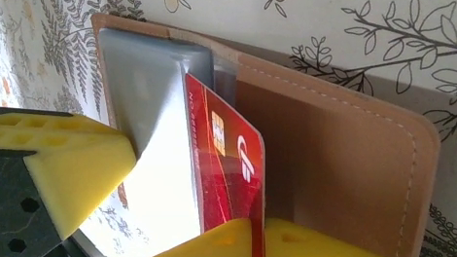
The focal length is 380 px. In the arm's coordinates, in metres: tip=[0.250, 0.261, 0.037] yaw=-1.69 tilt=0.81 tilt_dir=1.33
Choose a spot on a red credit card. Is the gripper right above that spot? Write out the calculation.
Red credit card: pixel (228, 146)
Where the gripper would land: (308, 202)
Error right in the image ≈ -0.016 m
Error up in the image ≈ 0.017 m
Image right, in the arm's axes = (cos(yaw), sin(yaw)) = (cos(-1.69), sin(-1.69)) = (-0.119, -0.993)
Image up, in the arm's axes = (-sin(yaw), cos(yaw)) = (0.993, -0.119)
Move = error right × image right + error up × image up = -0.016 × (-0.119, -0.993) + 0.017 × (0.993, -0.119) = (0.019, 0.014) m
Target = tip + move = (0.250, 0.261) + (0.019, 0.014) = (0.269, 0.275) m
Distance to move = √(0.019² + 0.014²) = 0.024 m
Lined up (within 0.02 m)? 0.024 ≥ 0.02, so no
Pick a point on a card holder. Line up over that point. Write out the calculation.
Card holder: pixel (351, 158)
Where the gripper would land: (308, 202)
Error right in the image ≈ 0.013 m
Error up in the image ≈ 0.020 m
Image right, in the arm's axes = (cos(yaw), sin(yaw)) = (cos(-1.69), sin(-1.69)) = (-0.119, -0.993)
Image up, in the arm's axes = (-sin(yaw), cos(yaw)) = (0.993, -0.119)
Move = error right × image right + error up × image up = 0.013 × (-0.119, -0.993) + 0.020 × (0.993, -0.119) = (0.018, -0.015) m
Target = tip + move = (0.250, 0.261) + (0.018, -0.015) = (0.268, 0.246) m
Distance to move = √(0.018² + (-0.015)²) = 0.023 m
Lined up to begin with (within 0.02 m)? 0.023 ≥ 0.02, so no
